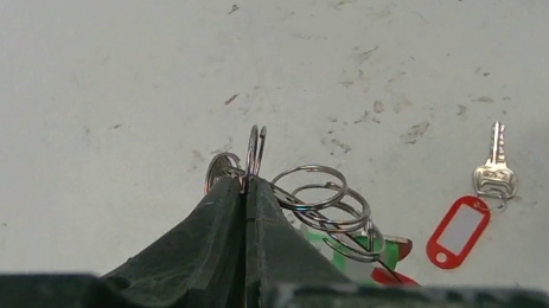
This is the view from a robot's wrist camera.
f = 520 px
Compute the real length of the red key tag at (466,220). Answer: 4.8 centimetres
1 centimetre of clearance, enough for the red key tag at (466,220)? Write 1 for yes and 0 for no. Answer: 0
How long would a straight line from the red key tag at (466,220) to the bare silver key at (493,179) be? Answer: 3.3 centimetres
